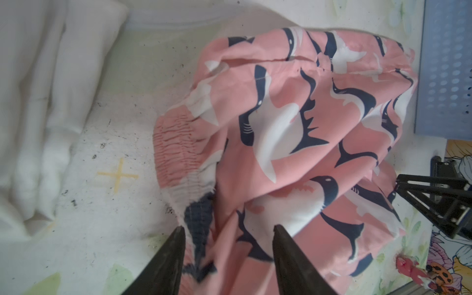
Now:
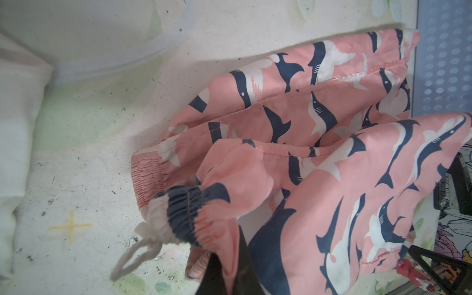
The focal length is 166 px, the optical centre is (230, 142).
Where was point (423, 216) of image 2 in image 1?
[421, 219]
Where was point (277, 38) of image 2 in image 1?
[315, 28]
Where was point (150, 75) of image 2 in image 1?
[209, 38]
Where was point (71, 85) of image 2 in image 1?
[139, 32]
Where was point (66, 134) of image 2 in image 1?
[127, 79]
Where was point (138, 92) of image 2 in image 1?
[196, 52]
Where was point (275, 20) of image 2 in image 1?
[314, 11]
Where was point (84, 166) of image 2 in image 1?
[139, 114]
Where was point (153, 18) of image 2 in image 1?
out of view
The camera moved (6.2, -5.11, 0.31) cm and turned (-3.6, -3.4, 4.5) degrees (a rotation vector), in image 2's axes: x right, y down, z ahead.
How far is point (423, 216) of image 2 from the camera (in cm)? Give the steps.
Same point in image 1: (421, 219)
Lens distortion: small, but non-square pixels can throw off triangulation
Depth by eye ≈ 41.9 cm
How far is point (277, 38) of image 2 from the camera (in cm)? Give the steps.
Same point in image 1: (315, 28)
Lens distortion: small, but non-square pixels can throw off triangulation
Depth by eye ≈ 22.0 cm
